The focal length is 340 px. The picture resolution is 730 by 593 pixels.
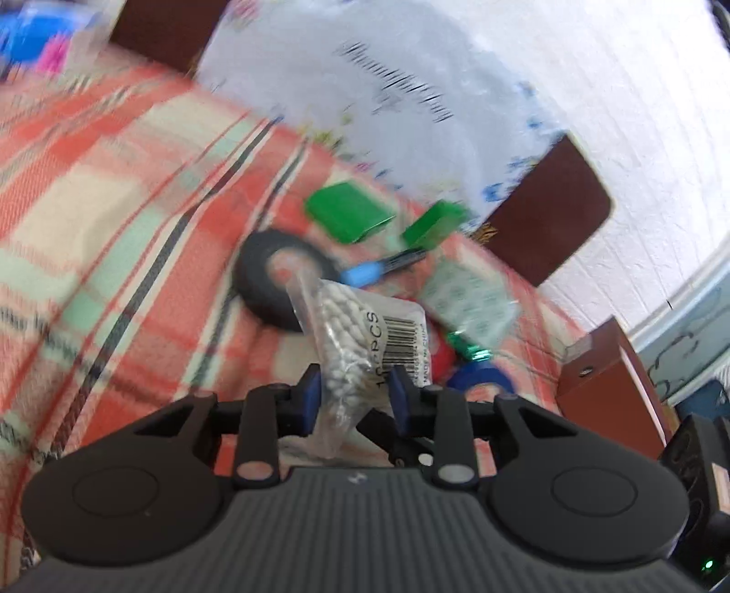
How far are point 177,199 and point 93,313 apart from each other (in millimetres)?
102

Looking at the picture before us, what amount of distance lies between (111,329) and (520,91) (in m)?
0.490

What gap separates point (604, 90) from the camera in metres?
0.338

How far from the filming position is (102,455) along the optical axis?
0.054m

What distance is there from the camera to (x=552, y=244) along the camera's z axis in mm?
521

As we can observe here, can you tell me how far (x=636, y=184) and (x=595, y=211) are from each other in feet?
0.388

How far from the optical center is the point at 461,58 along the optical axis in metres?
0.328

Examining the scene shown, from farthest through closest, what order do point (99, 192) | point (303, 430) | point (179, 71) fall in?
point (179, 71)
point (99, 192)
point (303, 430)

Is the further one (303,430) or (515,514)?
(303,430)

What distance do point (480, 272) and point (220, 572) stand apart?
0.447 metres

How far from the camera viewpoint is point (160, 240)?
6.99 inches

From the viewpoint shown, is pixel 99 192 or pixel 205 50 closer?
pixel 99 192

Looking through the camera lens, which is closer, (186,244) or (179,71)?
(186,244)

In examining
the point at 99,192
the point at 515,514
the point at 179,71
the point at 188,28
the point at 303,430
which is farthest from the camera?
the point at 179,71

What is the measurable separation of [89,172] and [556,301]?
2.587 ft

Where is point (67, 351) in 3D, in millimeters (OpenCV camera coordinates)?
(-126, 25, 109)

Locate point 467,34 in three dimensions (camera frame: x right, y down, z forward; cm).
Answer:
(13.7, -31.4, 30.6)

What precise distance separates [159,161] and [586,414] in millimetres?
511

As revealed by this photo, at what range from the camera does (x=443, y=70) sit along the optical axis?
1.119 feet

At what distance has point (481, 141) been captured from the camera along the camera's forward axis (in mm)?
405

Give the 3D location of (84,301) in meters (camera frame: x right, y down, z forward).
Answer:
(-0.131, 0.003, 0.127)

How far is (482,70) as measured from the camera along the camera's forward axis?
0.337 meters

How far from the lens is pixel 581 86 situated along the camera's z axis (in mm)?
343
